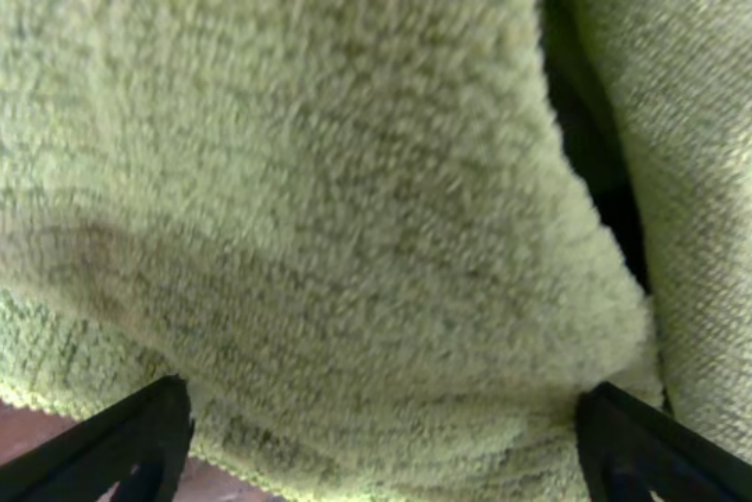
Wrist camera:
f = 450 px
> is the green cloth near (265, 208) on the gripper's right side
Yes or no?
no
